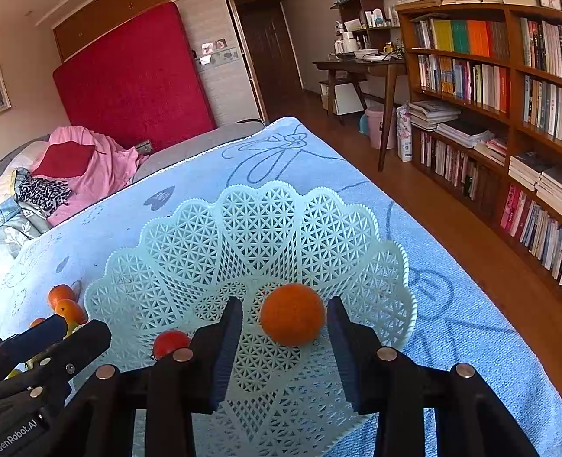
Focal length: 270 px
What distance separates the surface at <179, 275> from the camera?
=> 20.9 cm.
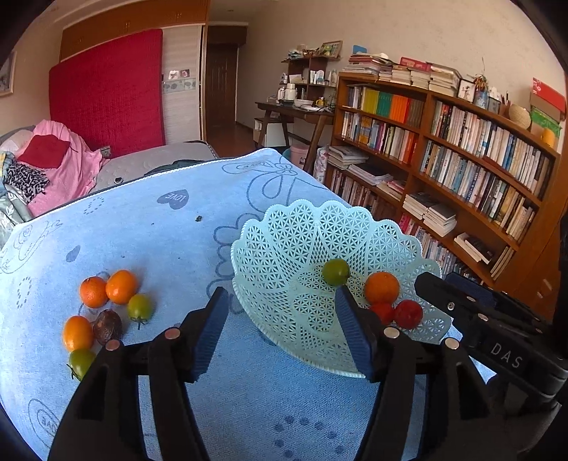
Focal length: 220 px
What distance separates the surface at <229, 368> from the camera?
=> 16.0 cm.
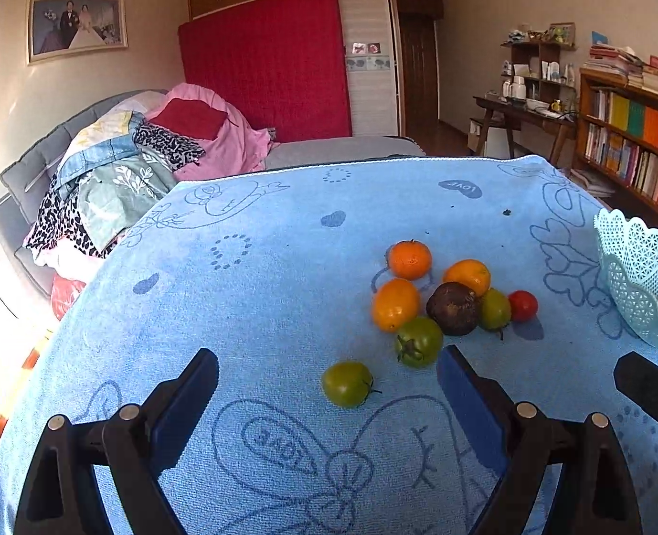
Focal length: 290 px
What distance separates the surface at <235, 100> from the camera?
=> 265.3 cm.
